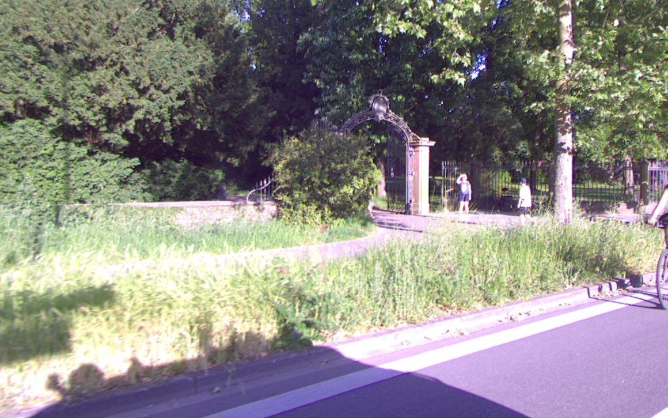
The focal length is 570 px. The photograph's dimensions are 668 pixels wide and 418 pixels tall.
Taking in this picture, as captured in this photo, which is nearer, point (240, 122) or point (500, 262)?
point (500, 262)

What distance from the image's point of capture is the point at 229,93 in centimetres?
2256

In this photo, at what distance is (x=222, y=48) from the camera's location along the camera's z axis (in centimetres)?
2329

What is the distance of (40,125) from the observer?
2162 cm

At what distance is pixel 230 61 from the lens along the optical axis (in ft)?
74.8

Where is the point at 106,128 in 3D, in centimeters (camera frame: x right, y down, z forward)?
(-918, -311, 2259)

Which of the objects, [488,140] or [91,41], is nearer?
[91,41]

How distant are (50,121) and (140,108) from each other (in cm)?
347

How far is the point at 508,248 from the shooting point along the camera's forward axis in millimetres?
9438

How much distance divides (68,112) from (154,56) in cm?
381

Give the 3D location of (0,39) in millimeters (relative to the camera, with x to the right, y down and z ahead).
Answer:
(-12874, -6283, 21334)

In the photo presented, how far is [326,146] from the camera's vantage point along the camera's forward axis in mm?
19436

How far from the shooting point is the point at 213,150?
2783cm

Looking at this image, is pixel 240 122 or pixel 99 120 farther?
pixel 240 122

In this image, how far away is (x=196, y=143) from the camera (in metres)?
26.9

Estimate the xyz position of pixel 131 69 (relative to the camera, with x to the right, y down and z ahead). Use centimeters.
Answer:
(-718, -472, 1972)

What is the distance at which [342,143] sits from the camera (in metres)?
19.6

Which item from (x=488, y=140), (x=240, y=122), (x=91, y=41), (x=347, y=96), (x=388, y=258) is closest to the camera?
(x=388, y=258)

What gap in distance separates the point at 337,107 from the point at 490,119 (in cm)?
1209

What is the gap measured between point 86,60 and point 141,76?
4.98 meters

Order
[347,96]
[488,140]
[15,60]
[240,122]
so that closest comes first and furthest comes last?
[15,60] → [240,122] → [347,96] → [488,140]

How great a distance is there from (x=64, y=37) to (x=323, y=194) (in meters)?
11.1

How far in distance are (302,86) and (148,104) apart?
23.7 metres
